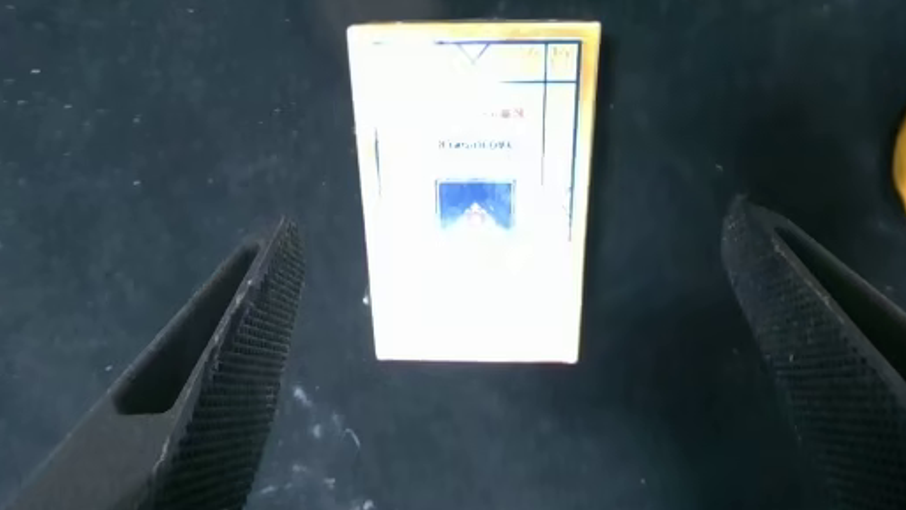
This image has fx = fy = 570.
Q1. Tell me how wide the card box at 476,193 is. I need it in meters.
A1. For the card box at 476,193, the width is 0.060 m.

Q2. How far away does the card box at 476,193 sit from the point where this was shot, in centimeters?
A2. The depth of the card box at 476,193 is 15.1 cm.

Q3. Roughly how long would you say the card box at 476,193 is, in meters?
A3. The span of the card box at 476,193 along its longest direction is 0.095 m.

